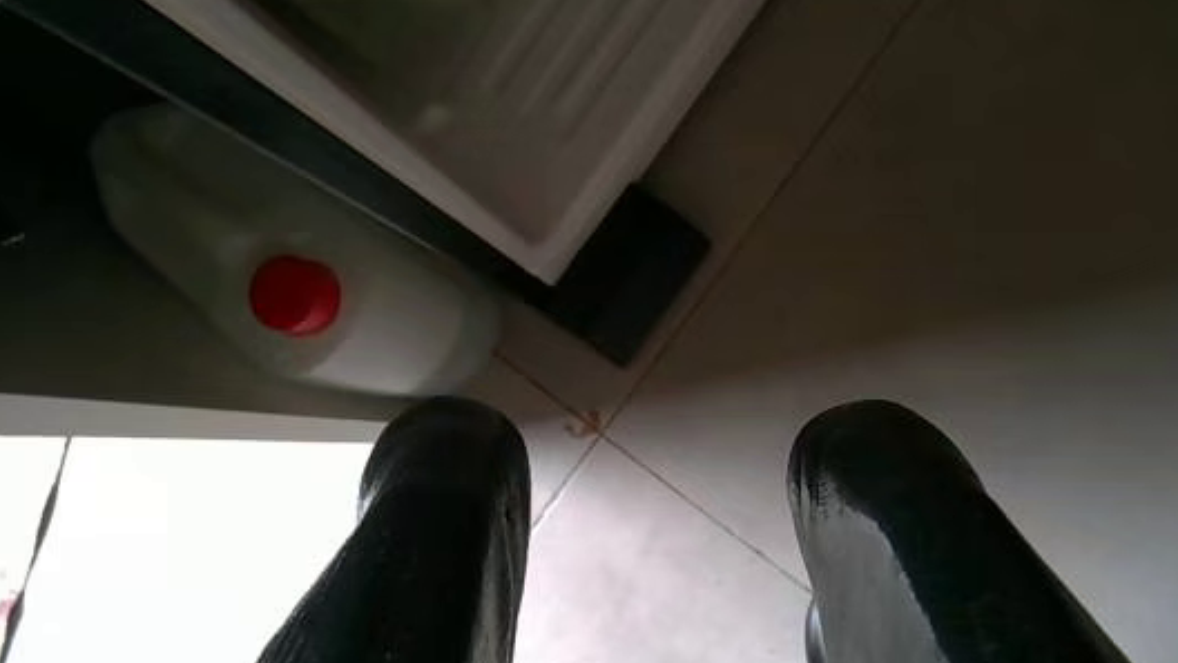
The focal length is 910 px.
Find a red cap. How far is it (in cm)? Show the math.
Location: (295, 289)
Edges: (248, 295), (340, 295)
Size in pixels = 340 − 248 = 92 px
Physical size ≈ 4.4 cm
Distance = focal length × physical size ÷ size in pixels = 910 × 4.4 ÷ 92 = 43.5 cm
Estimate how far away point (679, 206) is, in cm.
64.6
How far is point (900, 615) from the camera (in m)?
0.072
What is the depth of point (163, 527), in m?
0.760
